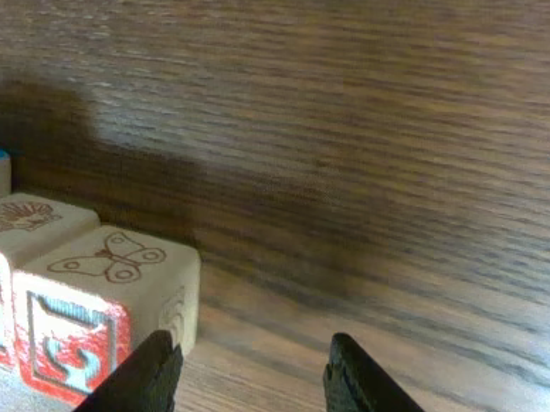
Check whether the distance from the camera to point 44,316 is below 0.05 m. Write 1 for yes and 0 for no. 0
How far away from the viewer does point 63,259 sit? 10.2 cm from the camera.
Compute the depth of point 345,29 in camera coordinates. 9.1 cm.
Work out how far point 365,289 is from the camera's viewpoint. Depth: 10.5 cm.
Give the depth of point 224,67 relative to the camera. About 10.1 cm.
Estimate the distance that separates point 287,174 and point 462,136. It comes to 3.7 cm.
